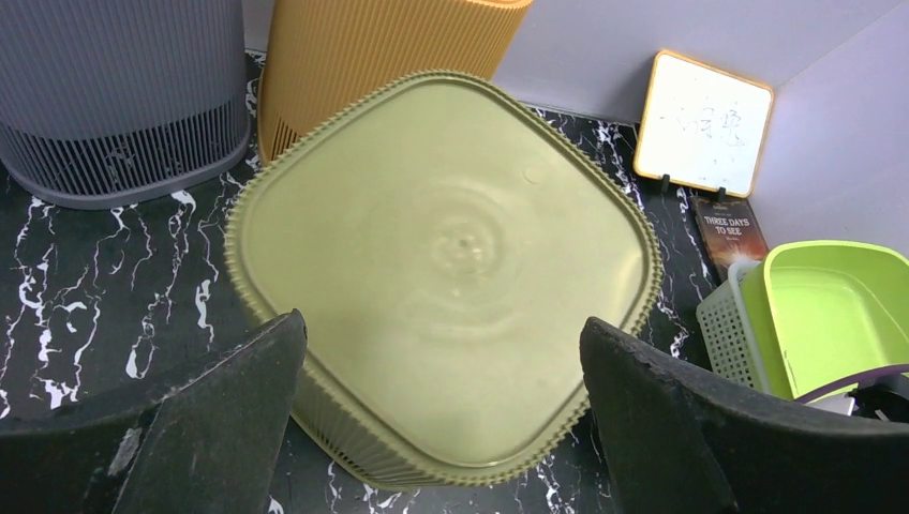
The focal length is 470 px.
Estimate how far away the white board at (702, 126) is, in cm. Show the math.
Real span ≈ 21.0 cm
Edge pixels: (689, 185), (716, 69)
Span in the image = √((716 - 689)² + (185 - 69)²) = 119 px
Depth = focal length × real span / span in the image = 470 × 21.0 / 119 = 82.9 cm
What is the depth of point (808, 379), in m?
0.648
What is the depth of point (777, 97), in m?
0.879
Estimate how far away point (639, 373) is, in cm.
10.5
